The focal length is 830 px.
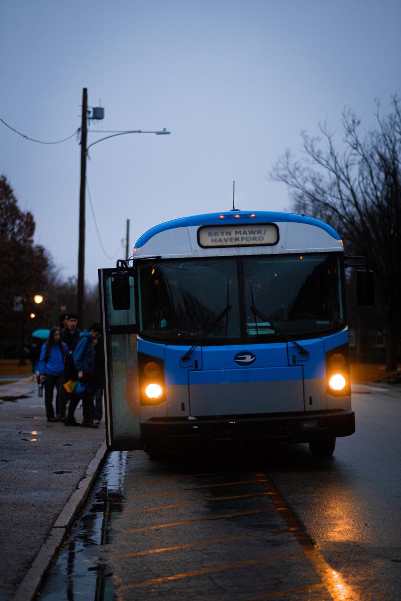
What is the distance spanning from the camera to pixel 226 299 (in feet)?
31.2

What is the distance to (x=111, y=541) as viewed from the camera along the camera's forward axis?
6.44 meters

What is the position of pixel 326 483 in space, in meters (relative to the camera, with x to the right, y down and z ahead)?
(1.35, 1.96, 8.87)

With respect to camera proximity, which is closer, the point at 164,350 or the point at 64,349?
the point at 164,350

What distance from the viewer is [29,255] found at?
59.8m

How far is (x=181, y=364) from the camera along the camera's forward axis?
9.34 metres

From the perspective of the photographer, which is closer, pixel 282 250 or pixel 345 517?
pixel 345 517

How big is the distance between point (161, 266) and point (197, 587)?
5133 millimetres

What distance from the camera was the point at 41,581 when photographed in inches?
206

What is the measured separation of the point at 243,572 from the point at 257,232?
5116 mm

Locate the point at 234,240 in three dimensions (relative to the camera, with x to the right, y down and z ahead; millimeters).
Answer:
(399, -712, 9773)

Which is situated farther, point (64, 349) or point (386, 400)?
point (386, 400)

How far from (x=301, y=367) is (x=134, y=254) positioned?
2390mm

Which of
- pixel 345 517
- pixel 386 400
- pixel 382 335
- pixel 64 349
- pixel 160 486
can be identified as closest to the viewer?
pixel 345 517

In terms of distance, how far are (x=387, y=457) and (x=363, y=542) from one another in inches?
193

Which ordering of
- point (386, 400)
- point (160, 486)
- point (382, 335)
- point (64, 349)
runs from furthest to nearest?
point (382, 335) > point (386, 400) > point (64, 349) > point (160, 486)

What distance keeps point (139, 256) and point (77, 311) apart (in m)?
15.2

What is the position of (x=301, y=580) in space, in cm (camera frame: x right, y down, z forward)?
(63, 175, 518)

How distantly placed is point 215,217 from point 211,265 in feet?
2.04

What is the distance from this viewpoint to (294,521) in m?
6.91

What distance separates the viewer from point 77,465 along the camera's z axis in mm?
10242

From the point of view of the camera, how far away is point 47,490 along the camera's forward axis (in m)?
8.47

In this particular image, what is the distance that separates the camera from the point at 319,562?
18.4ft
